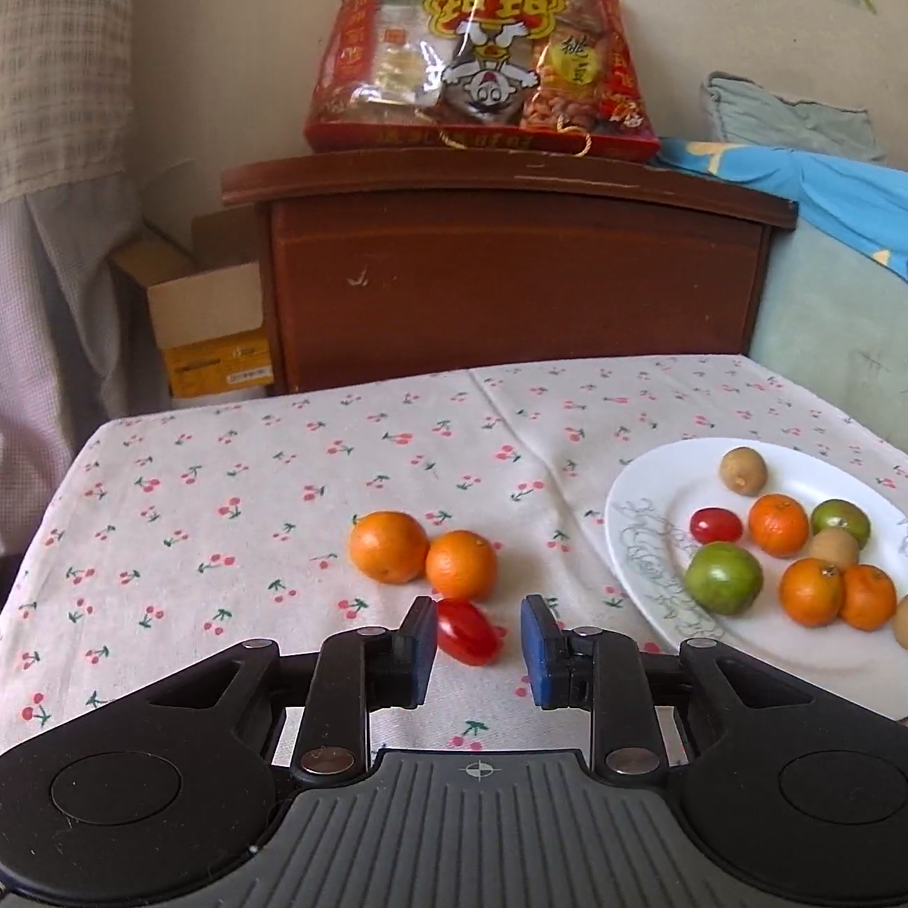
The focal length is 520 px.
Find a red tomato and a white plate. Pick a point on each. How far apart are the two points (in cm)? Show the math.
Red tomato: pixel (466, 635), depth: about 18.1 cm
White plate: pixel (656, 493), depth: about 26.0 cm
Gap across the image: about 10.8 cm
Depth gap = 26.0 - 18.1 = 7.9 cm
Straight-line distance = sqrt(gap across the image^2 + depth gap^2) = sqrt(10.8^2 + 7.9^2) = 13.4 cm
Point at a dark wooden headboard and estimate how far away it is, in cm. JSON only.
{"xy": [420, 260], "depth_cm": 35.9}
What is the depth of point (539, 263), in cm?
38.0
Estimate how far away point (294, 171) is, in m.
0.29
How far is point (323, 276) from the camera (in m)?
0.35
